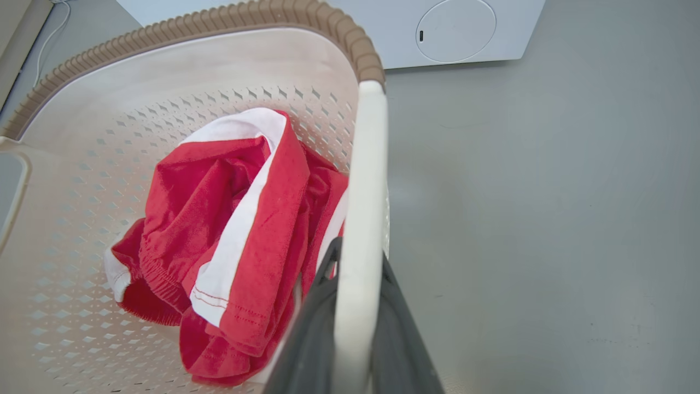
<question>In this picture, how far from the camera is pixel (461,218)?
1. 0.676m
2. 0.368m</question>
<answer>2</answer>
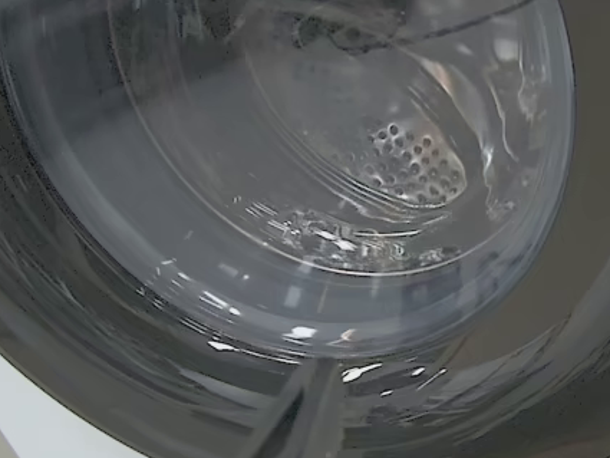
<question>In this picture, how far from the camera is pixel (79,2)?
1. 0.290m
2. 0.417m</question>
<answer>2</answer>
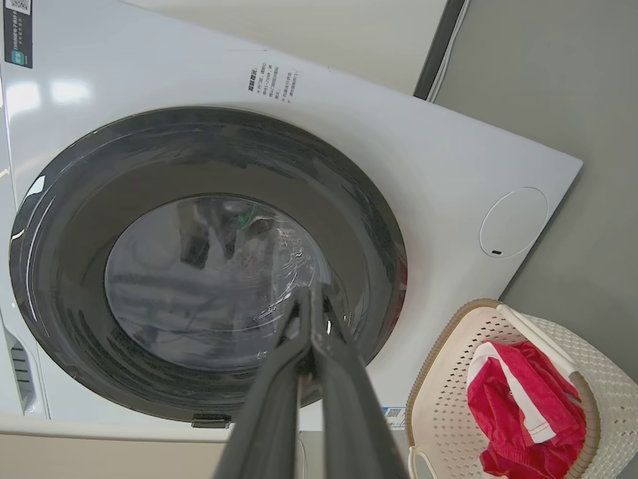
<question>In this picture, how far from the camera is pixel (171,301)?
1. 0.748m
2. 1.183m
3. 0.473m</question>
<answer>3</answer>
